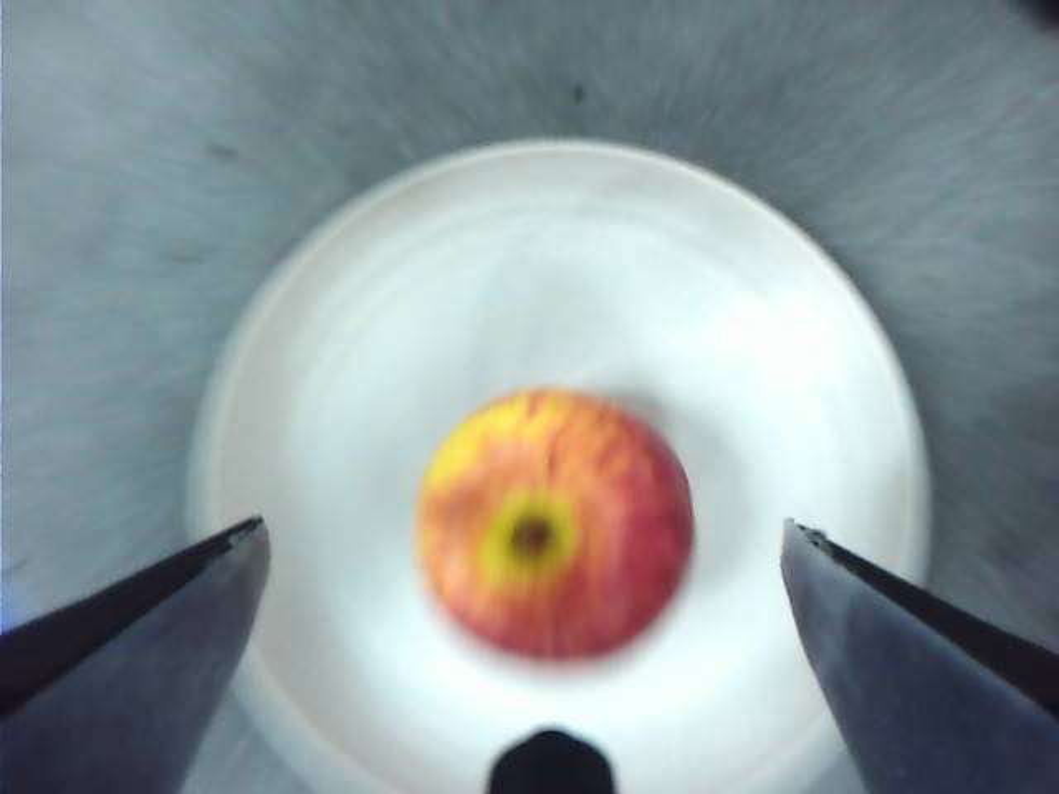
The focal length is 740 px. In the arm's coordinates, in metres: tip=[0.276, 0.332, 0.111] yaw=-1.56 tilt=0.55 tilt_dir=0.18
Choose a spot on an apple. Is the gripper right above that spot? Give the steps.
Apple: at (555, 521)
Where the gripper would land: (555, 535)
Offset right in the image ≈ 0.000 m
Offset up in the image ≈ 0.002 m
Image right, in the arm's axes = (cos(yaw), sin(yaw)) = (cos(-1.56), sin(-1.56)) = (0.011, -1.000)
Image up, in the arm's axes = (-sin(yaw), cos(yaw)) = (1.000, 0.011)
Move = offset right × image right + offset up × image up = 0.000 × (0.011, -1.000) + 0.002 × (1.000, 0.011) = (0.002, 0.000) m
Target = tip + move = (0.276, 0.332) + (0.002, 0.000) = (0.278, 0.332) m
Distance to move = √(0.002² + 0.000²) = 0.002 m
Lined up (within 0.02 m)? 0.002 < 0.02, so yes
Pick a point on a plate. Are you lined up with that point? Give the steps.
Plate: at (712, 298)
Where the gripper would land: (555, 535)
Offset right in the image ≈ 0.044 m
Offset up in the image ≈ 0.070 m
Image right, in the arm's axes = (cos(yaw), sin(yaw)) = (cos(-1.56), sin(-1.56)) = (0.011, -1.000)
Image up, in the arm's axes = (-sin(yaw), cos(yaw)) = (1.000, 0.011)
Move = offset right × image right + offset up × image up = 0.044 × (0.011, -1.000) + 0.070 × (1.000, 0.011) = (0.070, -0.043) m
Target = tip + move = (0.276, 0.332) + (0.070, -0.043) = (0.346, 0.289) m
Distance to move = √(0.070² + (-0.043)²) = 0.082 m
Lined up (within 0.02 m)? 0.082 ≥ 0.02, so no
